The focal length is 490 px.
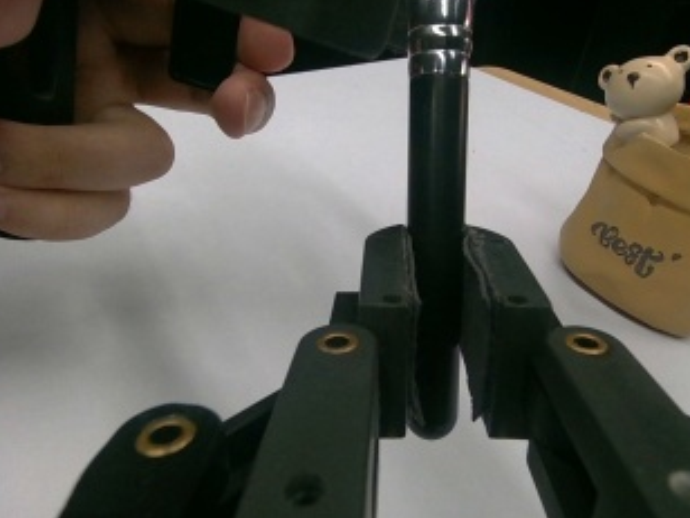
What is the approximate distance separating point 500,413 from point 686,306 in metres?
0.16

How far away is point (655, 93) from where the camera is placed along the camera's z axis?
170mm

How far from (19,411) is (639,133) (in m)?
0.24

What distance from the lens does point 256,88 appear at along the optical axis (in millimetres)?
151

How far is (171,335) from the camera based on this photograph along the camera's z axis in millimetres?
199

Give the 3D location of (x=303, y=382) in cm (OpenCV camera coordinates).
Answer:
(-0.5, 1.5, 6.2)

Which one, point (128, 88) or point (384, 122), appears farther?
point (384, 122)

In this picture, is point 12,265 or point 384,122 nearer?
point 12,265

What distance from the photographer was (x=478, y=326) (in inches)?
3.10

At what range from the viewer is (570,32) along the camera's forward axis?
3.920 ft

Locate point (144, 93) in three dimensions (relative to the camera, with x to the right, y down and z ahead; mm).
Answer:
(-69, -57, 176)

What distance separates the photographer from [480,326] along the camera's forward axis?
3.06 inches

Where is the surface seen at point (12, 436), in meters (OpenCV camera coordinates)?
(-0.104, 0.056, 0.164)

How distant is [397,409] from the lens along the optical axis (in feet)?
0.24

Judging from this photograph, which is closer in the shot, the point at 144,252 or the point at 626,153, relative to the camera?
the point at 626,153

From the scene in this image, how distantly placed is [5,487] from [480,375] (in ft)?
0.48

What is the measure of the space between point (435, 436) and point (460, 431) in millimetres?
79

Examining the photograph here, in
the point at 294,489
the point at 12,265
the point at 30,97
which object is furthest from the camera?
the point at 12,265

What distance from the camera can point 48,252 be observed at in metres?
0.24

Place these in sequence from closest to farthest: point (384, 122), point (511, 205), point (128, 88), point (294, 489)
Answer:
point (294, 489) → point (128, 88) → point (511, 205) → point (384, 122)

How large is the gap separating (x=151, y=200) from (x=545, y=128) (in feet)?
1.00

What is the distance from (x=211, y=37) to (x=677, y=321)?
0.674 feet

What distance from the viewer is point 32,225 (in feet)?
0.48
